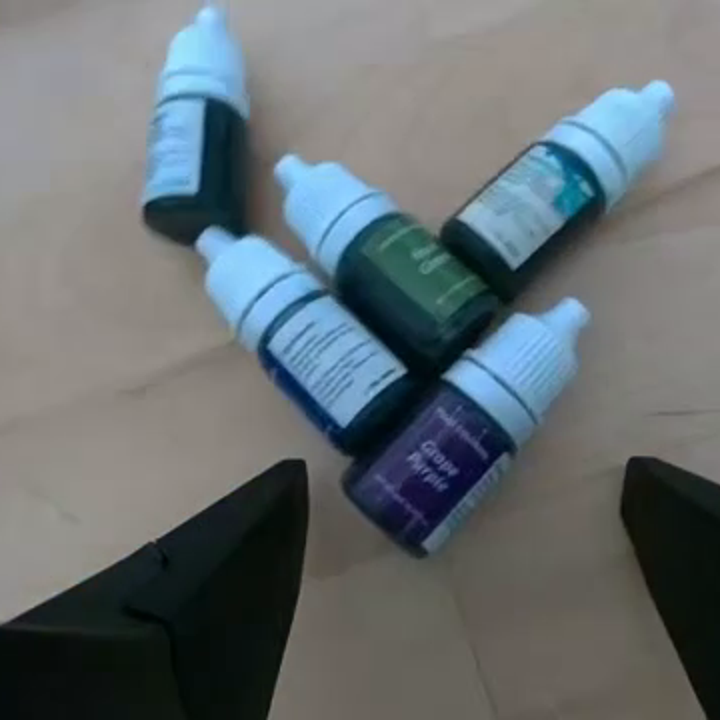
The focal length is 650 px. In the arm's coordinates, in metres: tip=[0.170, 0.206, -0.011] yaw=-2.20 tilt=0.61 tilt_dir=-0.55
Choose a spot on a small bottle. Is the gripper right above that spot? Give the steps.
Small bottle: at (417, 487)
Spot straight below the gripper: (467, 479)
Error right in the picture ≈ -0.008 m
Error up in the picture ≈ -0.002 m
Picture right, in the arm's axes = (cos(yaw), sin(yaw)) = (cos(-2.20), sin(-2.20)) = (-0.589, -0.808)
Picture up, in the arm's axes = (-sin(yaw), cos(yaw)) = (0.808, -0.589)
Move = error right · picture right + error up · picture up = -0.008 · (-0.589, -0.808) + (-0.002) · (0.808, -0.589) = (0.003, 0.008) m
New position = tip + move = (0.170, 0.206) + (0.003, 0.008) = (0.173, 0.214) m
Length of the move = √(0.003² + 0.008²) = 0.009 m
Lined up (within 0.02 m)? 0.009 < 0.02, so yes
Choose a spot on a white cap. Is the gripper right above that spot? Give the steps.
White cap: at (333, 207)
Spot straight below the gripper: (467, 479)
Error right in the picture ≈ -0.023 m
Error up in the picture ≈ 0.047 m
Picture right, in the arm's axes = (cos(yaw), sin(yaw)) = (cos(-2.20), sin(-2.20)) = (-0.589, -0.808)
Picture up, in the arm's axes = (-sin(yaw), cos(yaw)) = (0.808, -0.589)
Move = error right · picture right + error up · picture up = -0.023 · (-0.589, -0.808) + 0.047 · (0.808, -0.589) = (0.052, -0.009) m
New position = tip + move = (0.170, 0.206) + (0.052, -0.009) = (0.222, 0.197) m
Length of the move = √(0.052² + (-0.009)²) = 0.053 m
Lined up (within 0.02 m)? 0.053 ≥ 0.02, so no
